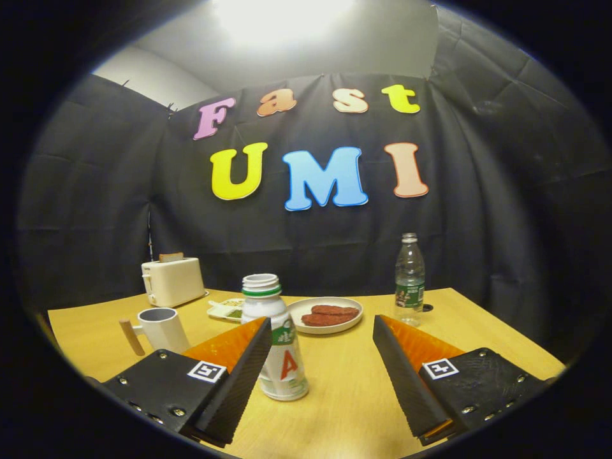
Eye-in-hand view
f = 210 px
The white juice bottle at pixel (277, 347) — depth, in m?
Close to 0.167 meters.

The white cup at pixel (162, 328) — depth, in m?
Close to 0.227 meters.

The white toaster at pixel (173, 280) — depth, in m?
Close to 0.551 meters.

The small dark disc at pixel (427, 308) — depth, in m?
Close to 0.426 meters.

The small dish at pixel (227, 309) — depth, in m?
Close to 0.491 meters.

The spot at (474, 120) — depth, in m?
Close to 0.604 meters.

